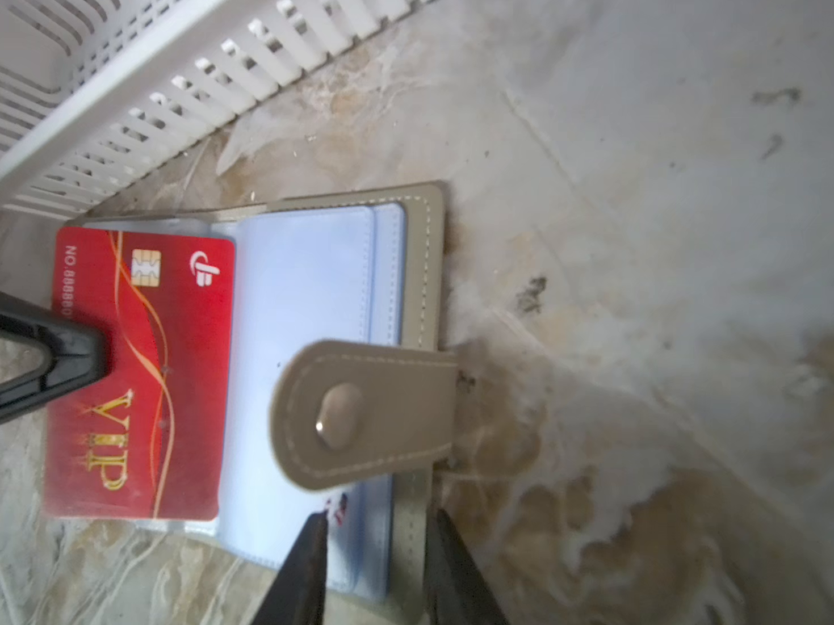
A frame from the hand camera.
In the wrist camera frame, the gripper points at the red VIP card located at 146,378 by going up.
The gripper's remaining advance to be level with the red VIP card located at 146,378 is 1.5 inches.
The horizontal offset in the image from the tool tip to the red VIP card located at 146,378 is 3.0 inches to the left.
